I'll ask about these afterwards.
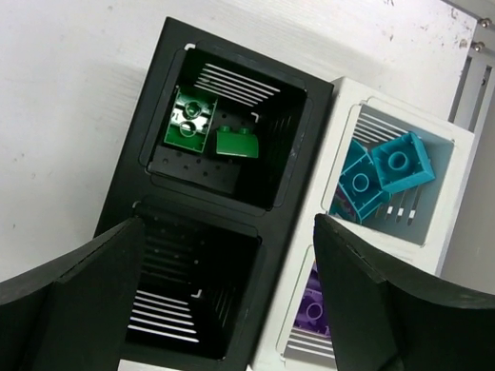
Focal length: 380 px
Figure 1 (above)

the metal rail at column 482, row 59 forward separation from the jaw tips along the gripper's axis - 30.1 cm.
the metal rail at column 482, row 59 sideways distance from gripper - Right by 28.9 cm.
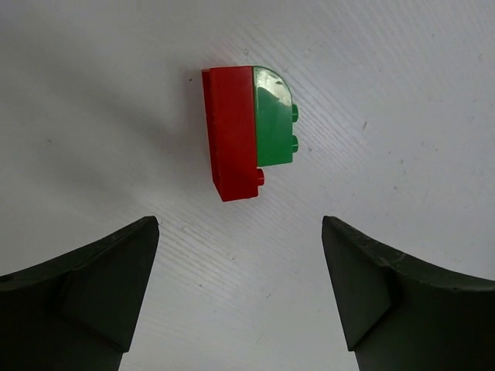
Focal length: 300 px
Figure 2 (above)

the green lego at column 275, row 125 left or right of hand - Right.
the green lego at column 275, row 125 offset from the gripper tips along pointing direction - 3.4 cm.
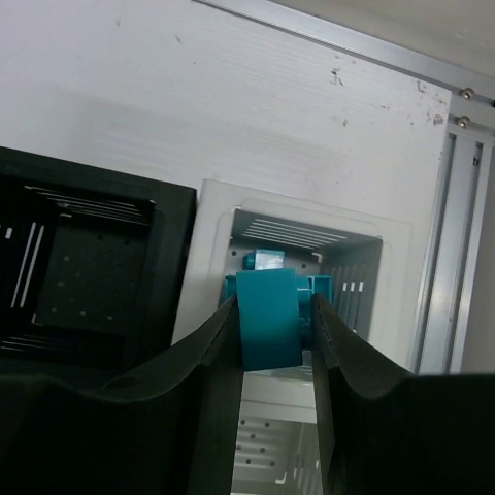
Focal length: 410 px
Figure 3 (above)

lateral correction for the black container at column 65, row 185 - Left.
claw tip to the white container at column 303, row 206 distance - 6.2 cm.
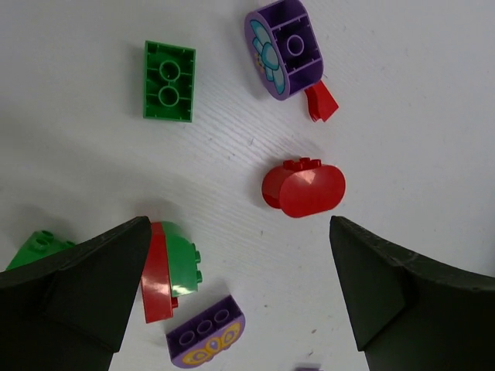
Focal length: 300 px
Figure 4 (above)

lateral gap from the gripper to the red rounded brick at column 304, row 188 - Right by 4.9 cm.
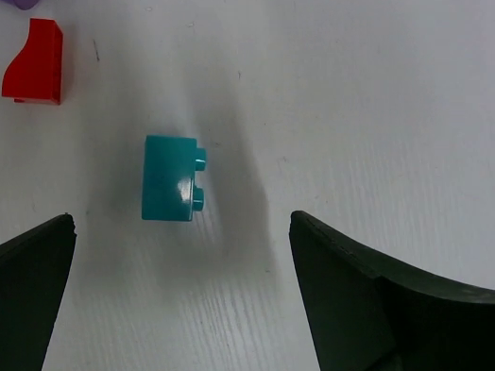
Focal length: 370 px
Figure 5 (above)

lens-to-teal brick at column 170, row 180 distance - 14.0 cm.
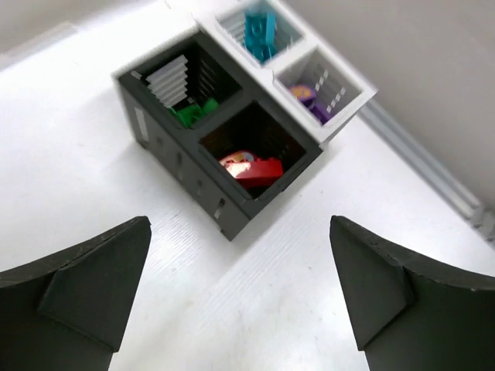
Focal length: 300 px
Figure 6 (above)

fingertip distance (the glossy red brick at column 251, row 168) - 19.5 cm.
